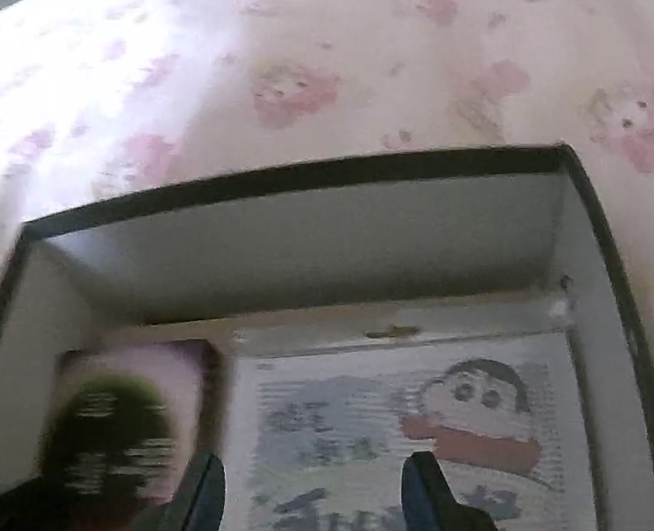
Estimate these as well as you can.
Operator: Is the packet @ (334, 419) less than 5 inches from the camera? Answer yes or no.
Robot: no
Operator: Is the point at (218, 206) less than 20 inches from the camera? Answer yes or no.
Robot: yes
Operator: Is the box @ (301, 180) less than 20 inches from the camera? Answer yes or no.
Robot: yes
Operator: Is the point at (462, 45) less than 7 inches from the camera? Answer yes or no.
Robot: no
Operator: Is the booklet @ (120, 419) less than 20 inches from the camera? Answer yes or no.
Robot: yes
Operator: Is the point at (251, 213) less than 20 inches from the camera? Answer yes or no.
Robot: yes
